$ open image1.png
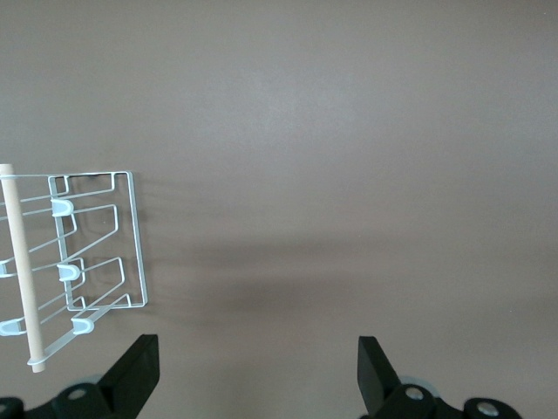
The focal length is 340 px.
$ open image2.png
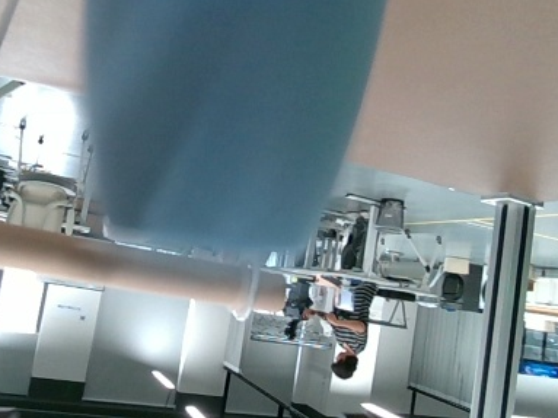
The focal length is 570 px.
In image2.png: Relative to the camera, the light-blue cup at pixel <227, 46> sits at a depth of fourteen centimetres.
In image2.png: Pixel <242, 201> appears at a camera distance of fourteen centimetres.
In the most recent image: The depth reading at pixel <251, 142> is fourteen centimetres.
